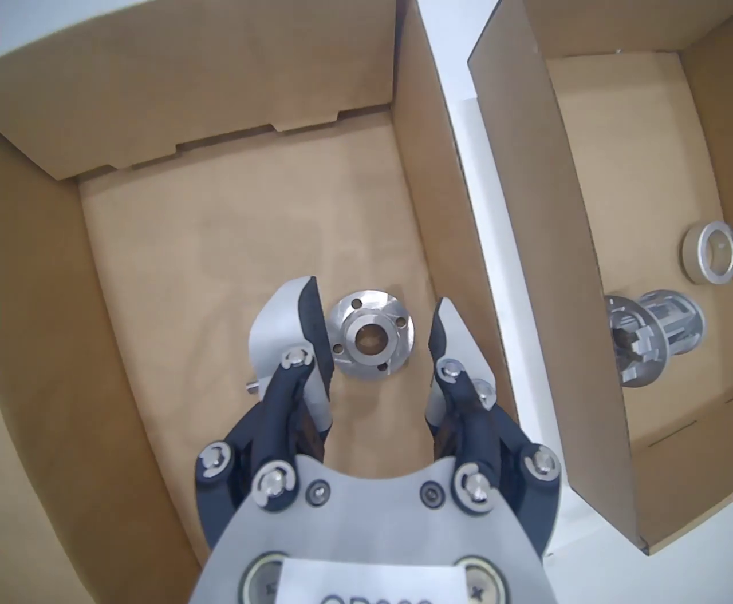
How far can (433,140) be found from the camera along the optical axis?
4.96 inches

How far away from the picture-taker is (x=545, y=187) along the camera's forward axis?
148mm

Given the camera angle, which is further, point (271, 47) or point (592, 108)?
point (592, 108)

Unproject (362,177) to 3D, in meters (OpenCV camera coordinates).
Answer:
(0.000, -0.076, 0.163)

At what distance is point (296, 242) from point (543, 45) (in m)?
0.191

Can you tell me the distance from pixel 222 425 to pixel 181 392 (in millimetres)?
32

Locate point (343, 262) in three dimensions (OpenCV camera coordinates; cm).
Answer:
(-1.1, -2.5, 16.6)

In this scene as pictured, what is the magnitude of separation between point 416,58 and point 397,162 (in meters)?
0.053

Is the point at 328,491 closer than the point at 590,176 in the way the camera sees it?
Yes

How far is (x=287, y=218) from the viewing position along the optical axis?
0.162 m

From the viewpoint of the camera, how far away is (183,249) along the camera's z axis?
159 mm

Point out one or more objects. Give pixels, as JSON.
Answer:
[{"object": "small metal pin", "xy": [250, 387]}]

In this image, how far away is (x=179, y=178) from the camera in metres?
0.155

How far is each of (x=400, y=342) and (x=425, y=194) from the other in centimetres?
8.3

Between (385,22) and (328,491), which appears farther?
(385,22)

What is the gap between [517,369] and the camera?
7.30 inches

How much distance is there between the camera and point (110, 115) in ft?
0.382

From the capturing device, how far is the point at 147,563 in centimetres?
13.3
